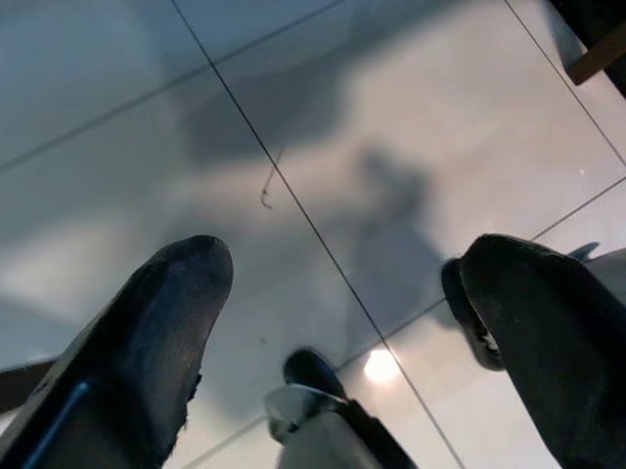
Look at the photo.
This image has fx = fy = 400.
Which is nearer to us in this shot, the spot at (439, 55) or the spot at (583, 295)? Format: JSON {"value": "spot at (583, 295)"}
How far is the spot at (376, 363) from the spot at (364, 278) in centimetres? Format: JSON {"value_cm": 13.5}
How far would I have to move to get from the spot at (439, 55) to the spot at (471, 381) in a straight line in centimetres? Format: JSON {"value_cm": 62.8}
distance camera the spot at (376, 363)
(in centimetres) Format: JSON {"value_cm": 62.5}
camera to the spot at (364, 278) distance pls
(in centimetres) Format: JSON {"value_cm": 64.8}
